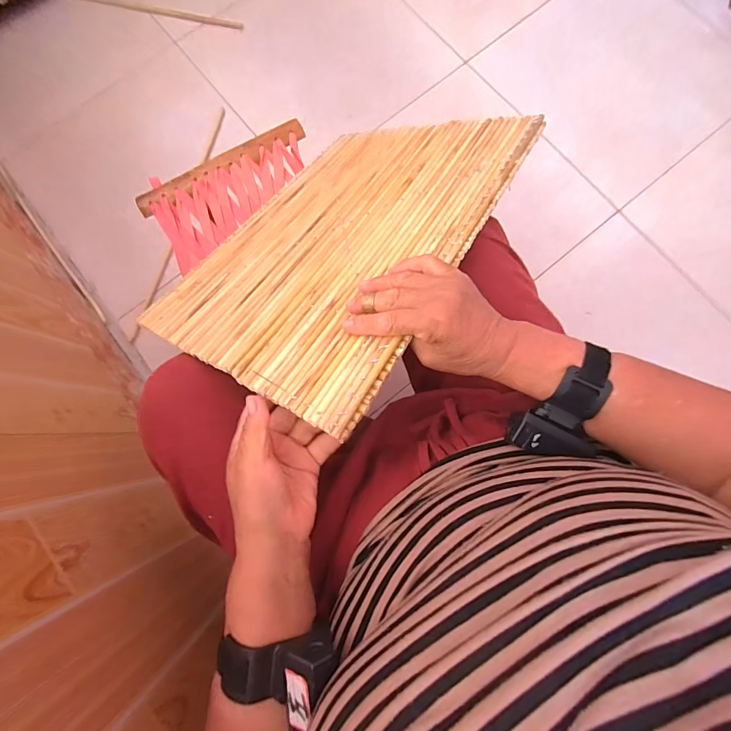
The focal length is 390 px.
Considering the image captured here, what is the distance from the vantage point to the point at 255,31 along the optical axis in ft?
3.05

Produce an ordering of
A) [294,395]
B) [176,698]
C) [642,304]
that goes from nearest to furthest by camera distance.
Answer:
[294,395] → [176,698] → [642,304]

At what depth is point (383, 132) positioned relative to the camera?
1.877ft

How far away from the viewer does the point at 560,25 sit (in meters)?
0.94

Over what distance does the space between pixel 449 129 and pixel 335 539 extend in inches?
20.20

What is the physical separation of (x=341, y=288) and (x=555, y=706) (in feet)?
1.09

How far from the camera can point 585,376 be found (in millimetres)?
310

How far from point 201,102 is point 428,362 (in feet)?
3.05

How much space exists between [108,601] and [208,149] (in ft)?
2.90

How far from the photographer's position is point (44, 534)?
37.8 cm

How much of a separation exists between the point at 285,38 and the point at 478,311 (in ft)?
3.29

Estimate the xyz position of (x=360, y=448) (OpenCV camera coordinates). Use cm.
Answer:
(-0.5, 8.7, 40.7)

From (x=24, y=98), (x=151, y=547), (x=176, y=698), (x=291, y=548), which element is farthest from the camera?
(x=24, y=98)

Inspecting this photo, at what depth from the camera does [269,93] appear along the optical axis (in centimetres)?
90.0

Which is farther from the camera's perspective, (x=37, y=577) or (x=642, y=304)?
(x=642, y=304)

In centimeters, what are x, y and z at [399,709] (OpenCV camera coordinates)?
(1.7, 16.8, 18.9)

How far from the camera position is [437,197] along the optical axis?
428 mm

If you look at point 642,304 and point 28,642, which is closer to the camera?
point 28,642

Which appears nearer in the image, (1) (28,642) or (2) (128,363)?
(1) (28,642)

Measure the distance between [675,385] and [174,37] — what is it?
4.035 feet

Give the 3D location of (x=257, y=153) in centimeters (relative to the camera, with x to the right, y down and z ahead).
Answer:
(-16.7, -32.6, 59.4)

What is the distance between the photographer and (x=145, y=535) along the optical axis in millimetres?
482

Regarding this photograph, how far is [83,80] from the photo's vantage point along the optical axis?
3.083 ft
